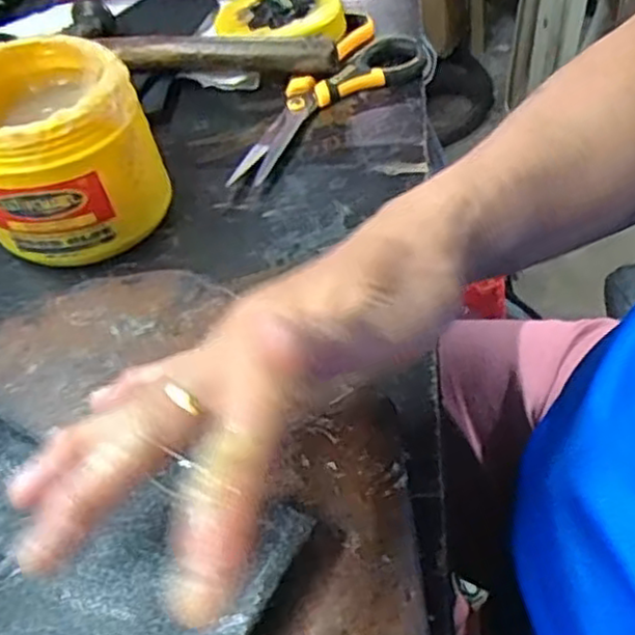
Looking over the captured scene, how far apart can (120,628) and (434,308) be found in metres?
0.152

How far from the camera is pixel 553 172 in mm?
292

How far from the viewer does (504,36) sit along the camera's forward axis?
1.789 meters

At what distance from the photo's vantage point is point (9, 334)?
376 millimetres

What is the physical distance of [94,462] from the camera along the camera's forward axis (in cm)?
23.6

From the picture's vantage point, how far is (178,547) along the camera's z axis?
0.216m

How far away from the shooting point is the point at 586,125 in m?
0.298

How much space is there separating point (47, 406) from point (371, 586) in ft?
0.557

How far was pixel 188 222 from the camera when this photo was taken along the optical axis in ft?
1.446

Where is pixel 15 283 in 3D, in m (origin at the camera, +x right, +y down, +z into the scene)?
(-0.155, -0.017, 0.428)

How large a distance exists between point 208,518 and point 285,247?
0.228m

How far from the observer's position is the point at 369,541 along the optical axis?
27.6cm

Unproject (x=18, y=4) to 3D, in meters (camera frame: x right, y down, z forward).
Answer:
(-0.219, -0.238, 0.622)

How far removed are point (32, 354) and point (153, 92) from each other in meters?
0.226

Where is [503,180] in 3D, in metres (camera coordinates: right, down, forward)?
(0.076, -0.054, 0.280)

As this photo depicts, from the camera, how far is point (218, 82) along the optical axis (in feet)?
1.715
